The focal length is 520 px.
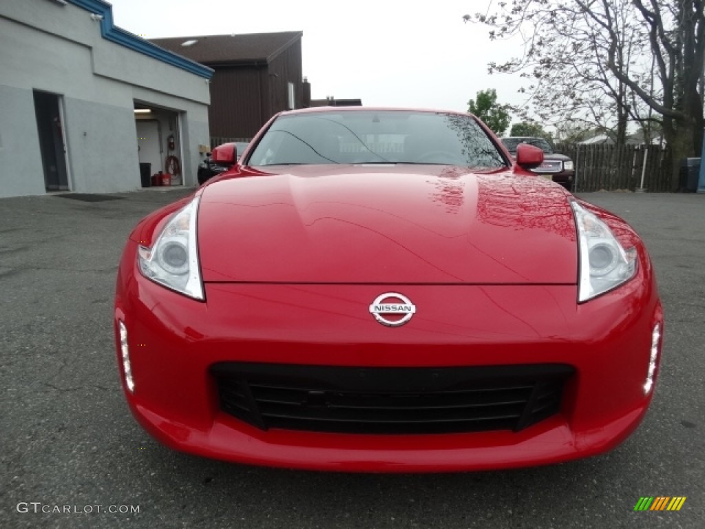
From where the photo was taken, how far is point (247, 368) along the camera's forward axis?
4.38 ft

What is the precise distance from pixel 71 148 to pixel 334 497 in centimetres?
1231

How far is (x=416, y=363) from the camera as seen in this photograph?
1313 millimetres

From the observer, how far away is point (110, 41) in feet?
41.2

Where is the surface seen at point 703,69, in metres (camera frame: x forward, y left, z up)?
(17.73, -12.10, 6.69)

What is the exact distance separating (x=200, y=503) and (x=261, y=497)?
0.18m

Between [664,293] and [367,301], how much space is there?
3.44m

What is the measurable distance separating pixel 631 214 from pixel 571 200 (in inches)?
346

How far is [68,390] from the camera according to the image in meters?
2.22

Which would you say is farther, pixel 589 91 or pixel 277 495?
pixel 589 91

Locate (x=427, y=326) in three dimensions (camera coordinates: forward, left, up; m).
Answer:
(1.34, -0.19, -0.16)

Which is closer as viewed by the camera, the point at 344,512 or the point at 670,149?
the point at 344,512

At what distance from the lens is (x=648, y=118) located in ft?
66.7

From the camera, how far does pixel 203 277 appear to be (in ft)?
4.84

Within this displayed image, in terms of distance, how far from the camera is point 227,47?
25547mm

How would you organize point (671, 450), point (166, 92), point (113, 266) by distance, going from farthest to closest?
point (166, 92), point (113, 266), point (671, 450)

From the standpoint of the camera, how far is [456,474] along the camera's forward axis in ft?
5.46

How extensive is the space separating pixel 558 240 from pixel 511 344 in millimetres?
469

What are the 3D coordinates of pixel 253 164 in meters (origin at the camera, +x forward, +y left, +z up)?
(2.68, 0.52, 0.52)

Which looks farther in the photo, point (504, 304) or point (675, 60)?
point (675, 60)

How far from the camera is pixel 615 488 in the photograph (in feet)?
5.22

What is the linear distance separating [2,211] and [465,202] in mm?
8482

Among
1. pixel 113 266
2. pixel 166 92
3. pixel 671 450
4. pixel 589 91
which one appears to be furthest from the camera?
pixel 589 91
